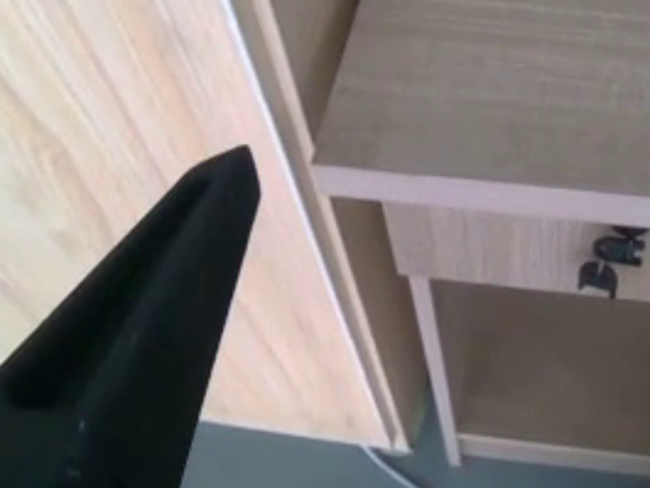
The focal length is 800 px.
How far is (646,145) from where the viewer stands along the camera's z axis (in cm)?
40.2

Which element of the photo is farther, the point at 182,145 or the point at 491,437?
the point at 491,437

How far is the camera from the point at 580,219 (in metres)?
0.413

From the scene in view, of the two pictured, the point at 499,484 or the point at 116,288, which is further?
the point at 499,484

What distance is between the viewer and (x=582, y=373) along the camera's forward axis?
0.940 metres

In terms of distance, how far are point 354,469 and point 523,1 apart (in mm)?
736

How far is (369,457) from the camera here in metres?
1.068

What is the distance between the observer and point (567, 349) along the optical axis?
0.957 m

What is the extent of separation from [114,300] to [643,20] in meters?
0.423

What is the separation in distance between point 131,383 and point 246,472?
1035mm

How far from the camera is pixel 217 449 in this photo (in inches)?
43.78

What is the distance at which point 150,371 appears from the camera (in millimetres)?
98

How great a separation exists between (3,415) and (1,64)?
1.400 feet

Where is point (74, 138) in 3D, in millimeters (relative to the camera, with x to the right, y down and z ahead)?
(-145, -63, 521)

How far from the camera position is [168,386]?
0.338 feet

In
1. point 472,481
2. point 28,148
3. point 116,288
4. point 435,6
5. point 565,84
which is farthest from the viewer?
point 472,481

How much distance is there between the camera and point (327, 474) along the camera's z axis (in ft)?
3.500

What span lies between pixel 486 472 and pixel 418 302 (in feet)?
1.626

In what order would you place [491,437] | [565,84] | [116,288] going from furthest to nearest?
[491,437], [565,84], [116,288]

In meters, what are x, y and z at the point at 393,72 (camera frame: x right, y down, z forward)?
(0.038, -0.094, 0.454)

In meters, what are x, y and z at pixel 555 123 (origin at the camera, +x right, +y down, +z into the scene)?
(0.120, -0.063, 0.418)

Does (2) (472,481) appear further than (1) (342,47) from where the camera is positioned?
Yes

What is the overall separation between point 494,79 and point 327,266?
20.2cm
